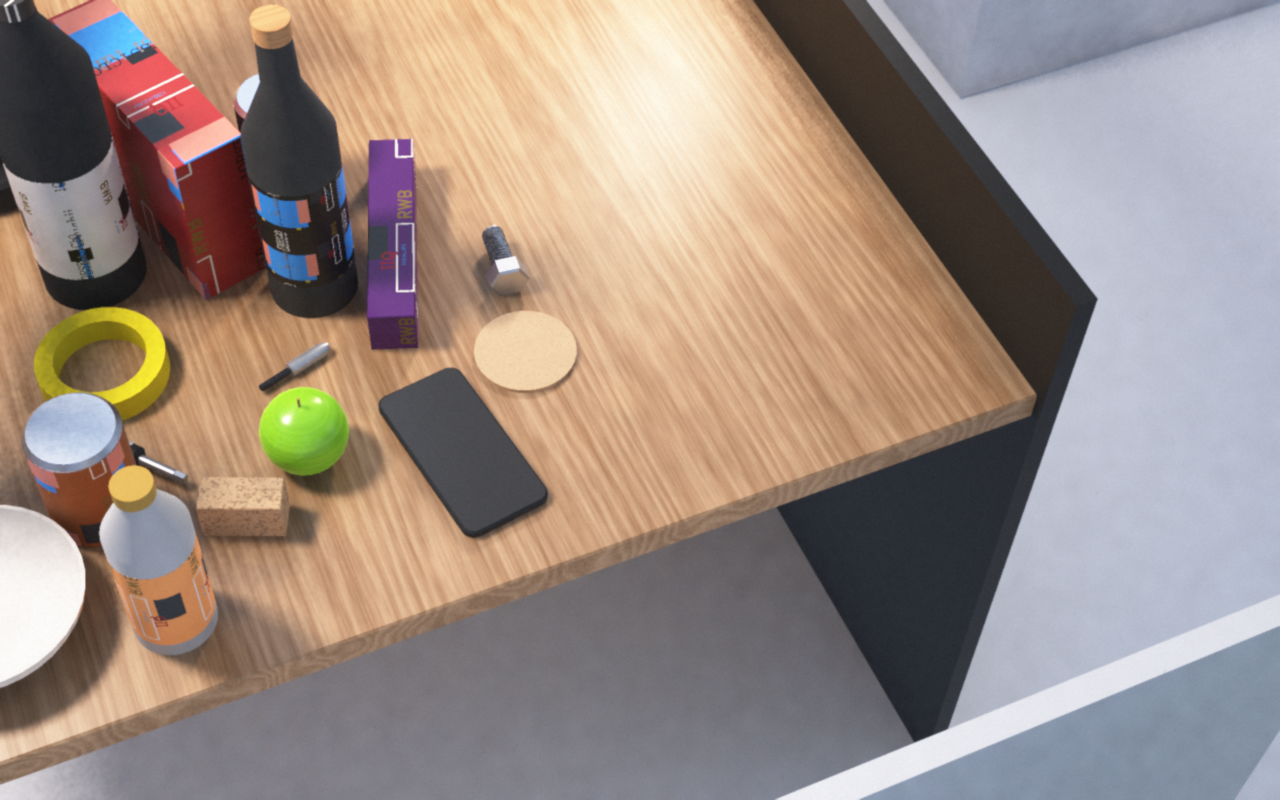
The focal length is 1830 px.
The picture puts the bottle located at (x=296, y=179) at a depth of 1.45 metres.
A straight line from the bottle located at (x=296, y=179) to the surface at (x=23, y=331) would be 0.30 metres long.
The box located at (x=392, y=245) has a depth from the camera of 1.57 metres.
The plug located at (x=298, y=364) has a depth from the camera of 1.53 metres.
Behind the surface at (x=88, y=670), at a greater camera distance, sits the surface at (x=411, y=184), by 0.26 metres.
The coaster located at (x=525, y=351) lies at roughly 1.56 metres from the camera.
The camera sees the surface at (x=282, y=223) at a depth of 1.49 metres.
